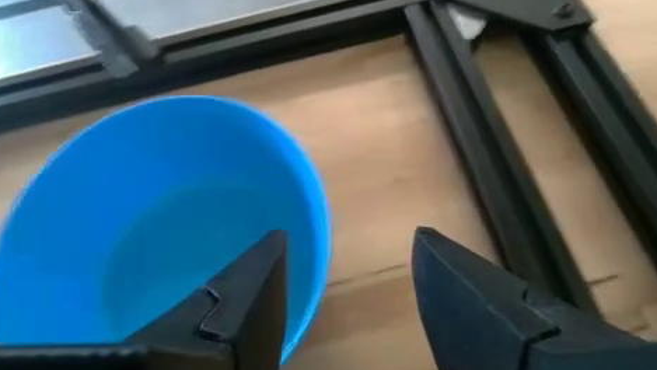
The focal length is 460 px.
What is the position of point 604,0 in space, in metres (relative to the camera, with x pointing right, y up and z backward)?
(0.151, 0.101, -0.249)

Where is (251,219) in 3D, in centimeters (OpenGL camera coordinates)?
(-3.7, -1.6, -21.5)

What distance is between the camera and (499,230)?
19.2cm

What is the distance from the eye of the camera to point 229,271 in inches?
3.17

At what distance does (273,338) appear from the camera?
0.085m

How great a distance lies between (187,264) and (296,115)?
0.093 m

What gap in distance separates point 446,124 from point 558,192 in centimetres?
5.9

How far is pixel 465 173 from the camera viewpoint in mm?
212

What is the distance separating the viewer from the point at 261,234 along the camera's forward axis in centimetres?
21.1

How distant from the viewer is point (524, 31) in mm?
243

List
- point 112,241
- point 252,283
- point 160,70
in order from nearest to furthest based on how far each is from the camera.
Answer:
point 252,283, point 112,241, point 160,70

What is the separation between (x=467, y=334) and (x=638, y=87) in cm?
20.0

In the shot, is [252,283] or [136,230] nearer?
[252,283]

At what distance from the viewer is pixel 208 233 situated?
0.215 meters

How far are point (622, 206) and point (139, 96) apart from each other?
0.249 meters

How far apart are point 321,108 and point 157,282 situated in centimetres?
11.8

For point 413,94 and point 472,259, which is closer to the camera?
point 472,259

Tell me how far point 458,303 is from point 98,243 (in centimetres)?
18.3

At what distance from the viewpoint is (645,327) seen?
17.3cm

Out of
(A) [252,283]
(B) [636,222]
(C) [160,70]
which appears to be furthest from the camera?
(C) [160,70]

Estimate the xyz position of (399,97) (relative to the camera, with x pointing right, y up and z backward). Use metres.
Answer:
(0.037, 0.045, -0.236)

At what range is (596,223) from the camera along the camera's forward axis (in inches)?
7.56

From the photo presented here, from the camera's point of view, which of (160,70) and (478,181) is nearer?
(478,181)
